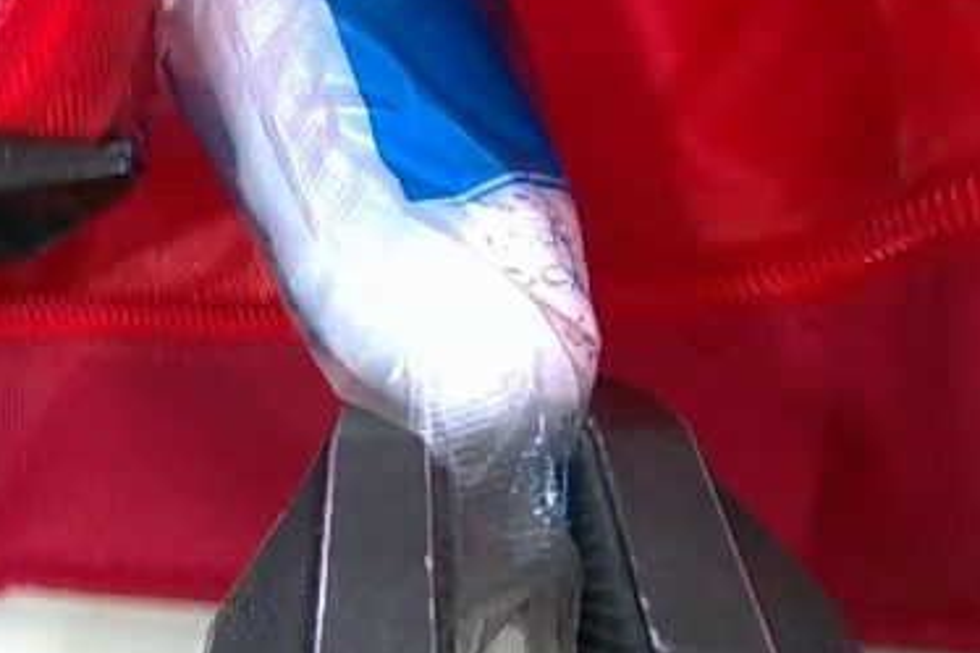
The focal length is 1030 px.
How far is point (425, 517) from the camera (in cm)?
6.8
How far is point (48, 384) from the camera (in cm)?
15.2
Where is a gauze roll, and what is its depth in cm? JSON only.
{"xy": [336, 32], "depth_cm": 8.6}
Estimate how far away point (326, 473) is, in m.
0.073
